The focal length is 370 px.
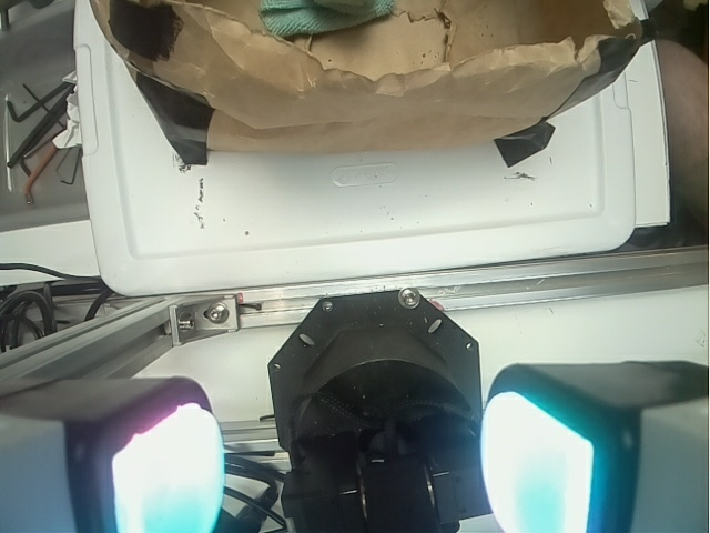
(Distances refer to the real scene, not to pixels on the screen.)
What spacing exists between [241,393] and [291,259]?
10.9 cm

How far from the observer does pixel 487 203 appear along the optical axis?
0.888ft

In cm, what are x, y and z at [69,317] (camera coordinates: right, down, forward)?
(-21.1, 3.6, 27.6)

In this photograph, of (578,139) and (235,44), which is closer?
(235,44)

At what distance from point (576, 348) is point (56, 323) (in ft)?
1.34

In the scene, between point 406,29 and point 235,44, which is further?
point 406,29

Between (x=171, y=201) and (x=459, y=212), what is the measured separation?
0.21 metres

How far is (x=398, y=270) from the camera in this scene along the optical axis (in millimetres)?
269

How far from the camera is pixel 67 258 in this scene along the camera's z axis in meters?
0.28

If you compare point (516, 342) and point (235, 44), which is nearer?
point (235, 44)

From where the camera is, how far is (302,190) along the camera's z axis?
26.8cm

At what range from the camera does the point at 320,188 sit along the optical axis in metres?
0.27

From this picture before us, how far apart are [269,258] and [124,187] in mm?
121

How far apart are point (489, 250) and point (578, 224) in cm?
7.4

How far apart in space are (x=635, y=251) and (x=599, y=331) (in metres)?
0.07

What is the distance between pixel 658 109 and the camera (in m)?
0.27

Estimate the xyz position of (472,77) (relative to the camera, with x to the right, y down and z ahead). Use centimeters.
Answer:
(4.9, -7.0, 12.9)

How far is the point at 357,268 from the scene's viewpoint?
268 millimetres

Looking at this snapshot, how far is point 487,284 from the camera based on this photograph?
270 mm

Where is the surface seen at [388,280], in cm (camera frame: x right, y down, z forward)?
(3.8, 0.7, 26.8)

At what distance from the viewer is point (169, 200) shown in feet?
0.87
